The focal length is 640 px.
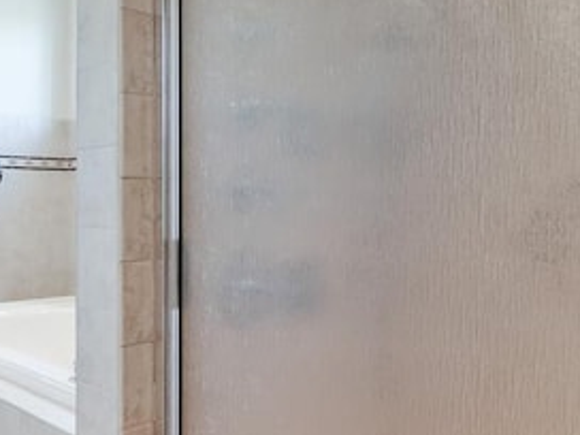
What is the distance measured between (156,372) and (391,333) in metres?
0.55

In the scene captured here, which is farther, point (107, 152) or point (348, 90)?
point (107, 152)

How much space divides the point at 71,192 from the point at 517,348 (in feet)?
12.2

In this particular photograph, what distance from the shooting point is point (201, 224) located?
46.6 inches

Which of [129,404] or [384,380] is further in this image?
[129,404]

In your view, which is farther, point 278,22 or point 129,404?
point 129,404

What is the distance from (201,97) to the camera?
1.17 metres

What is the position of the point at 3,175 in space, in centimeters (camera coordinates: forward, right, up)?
(378, -181, 26)

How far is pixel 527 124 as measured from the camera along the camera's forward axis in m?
0.79

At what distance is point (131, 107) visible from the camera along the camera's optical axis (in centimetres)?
121

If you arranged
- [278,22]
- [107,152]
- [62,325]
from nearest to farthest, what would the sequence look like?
[278,22] < [107,152] < [62,325]

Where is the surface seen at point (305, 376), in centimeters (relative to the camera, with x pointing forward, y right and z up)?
(102, 2, -24)

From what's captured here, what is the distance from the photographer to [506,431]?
2.71 feet

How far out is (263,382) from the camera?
1089 mm

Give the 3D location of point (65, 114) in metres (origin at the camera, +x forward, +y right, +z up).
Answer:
(4.08, -1.52, 0.70)

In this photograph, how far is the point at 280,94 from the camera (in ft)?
3.39

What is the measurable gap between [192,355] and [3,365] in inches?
46.8

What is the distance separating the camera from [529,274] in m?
0.80

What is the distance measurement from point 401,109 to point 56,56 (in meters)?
3.69

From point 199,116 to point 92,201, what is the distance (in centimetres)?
29

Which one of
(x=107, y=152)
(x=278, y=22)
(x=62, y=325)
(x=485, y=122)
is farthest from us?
(x=62, y=325)

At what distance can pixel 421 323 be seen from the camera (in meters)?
0.89

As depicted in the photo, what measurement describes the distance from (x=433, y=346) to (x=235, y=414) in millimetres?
422
